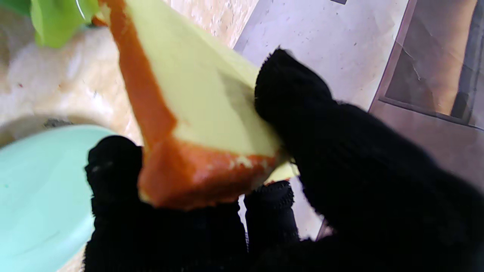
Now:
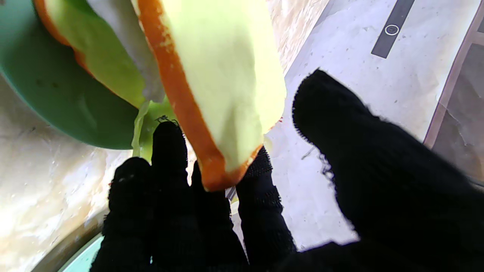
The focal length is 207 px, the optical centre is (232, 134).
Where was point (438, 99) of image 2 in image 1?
[395, 38]
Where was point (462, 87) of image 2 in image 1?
[415, 25]
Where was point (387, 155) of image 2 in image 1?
on the gripper
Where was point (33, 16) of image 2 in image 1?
out of view
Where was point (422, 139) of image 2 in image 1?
[379, 79]
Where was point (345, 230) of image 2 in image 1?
hidden
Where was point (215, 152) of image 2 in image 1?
moved
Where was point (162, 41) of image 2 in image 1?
moved
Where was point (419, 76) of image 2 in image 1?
[376, 18]
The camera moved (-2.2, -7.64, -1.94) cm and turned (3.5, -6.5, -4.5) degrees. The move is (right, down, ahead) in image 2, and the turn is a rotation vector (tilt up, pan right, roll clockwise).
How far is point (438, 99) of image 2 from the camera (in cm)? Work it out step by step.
In image 1: (395, 38)
Lens distortion: small
With the camera's turn undone = (395, 38) rotated by (-3.5, 6.5, 4.5) degrees = (439, 59)
Disparity in y = 59 − 99 = -40 px
Pixels from centre = 59 − 134 = -75 px
Depth = (focal length × move down − pixels from centre × move ahead) / disparity = (207 × (-7.64) − (-75) × (-1.94)) / (-40) = (-1581.48 − 145.5) / (-40) = -1726.98 / (-40) = 43.2 cm
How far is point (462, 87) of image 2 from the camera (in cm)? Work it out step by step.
In image 1: (415, 25)
Lens distortion: too large to triangulate
Depth by eye ≈ 42.4 cm
